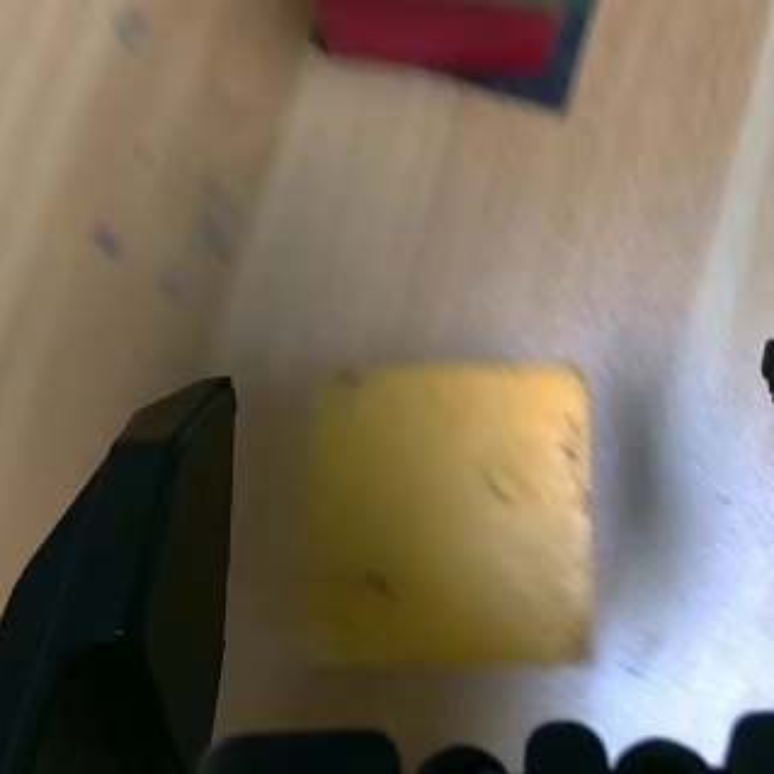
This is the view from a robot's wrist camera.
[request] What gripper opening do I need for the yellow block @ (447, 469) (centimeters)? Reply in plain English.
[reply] The estimated width of the yellow block @ (447, 469) is 4 centimeters.
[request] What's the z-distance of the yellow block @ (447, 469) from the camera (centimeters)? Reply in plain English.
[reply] The camera is separated from the yellow block @ (447, 469) by 13 centimeters.
